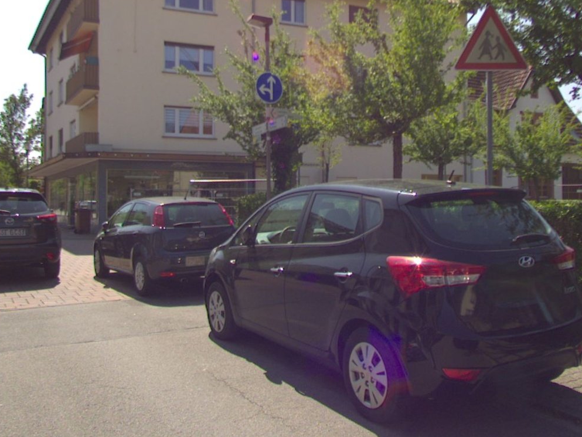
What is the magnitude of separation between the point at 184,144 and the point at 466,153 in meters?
13.7

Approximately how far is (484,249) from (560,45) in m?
3.36

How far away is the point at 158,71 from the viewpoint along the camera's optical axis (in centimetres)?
2575

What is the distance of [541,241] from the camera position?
156 inches

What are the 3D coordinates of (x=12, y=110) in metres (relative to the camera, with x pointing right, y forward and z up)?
(-18.84, 38.96, 7.11)

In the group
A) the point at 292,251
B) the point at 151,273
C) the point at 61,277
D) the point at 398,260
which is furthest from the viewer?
the point at 61,277

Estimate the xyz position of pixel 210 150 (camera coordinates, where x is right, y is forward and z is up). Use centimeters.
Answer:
(-375, 2675, 306)

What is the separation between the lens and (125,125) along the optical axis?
25.2 m

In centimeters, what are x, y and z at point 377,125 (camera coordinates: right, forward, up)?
(141, 949, 147)

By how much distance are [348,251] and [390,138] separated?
5763 mm

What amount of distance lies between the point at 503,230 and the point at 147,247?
20.6ft

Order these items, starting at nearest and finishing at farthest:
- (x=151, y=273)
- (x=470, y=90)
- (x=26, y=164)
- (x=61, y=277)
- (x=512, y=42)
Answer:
(x=512, y=42)
(x=151, y=273)
(x=470, y=90)
(x=61, y=277)
(x=26, y=164)

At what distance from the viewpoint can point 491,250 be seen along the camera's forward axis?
4.59 meters

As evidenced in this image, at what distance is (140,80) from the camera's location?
25.5m

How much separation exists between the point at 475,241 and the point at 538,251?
25.4 inches

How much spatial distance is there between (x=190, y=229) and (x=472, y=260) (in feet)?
19.0

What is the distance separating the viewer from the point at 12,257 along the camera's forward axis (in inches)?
381

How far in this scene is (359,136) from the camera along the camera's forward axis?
372 inches

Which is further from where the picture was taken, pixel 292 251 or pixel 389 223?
pixel 292 251

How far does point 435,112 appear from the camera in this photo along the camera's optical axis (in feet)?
29.9

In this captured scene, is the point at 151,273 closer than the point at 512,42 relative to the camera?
No

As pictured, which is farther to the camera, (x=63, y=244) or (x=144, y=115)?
(x=144, y=115)

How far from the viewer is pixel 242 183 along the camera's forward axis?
32142mm
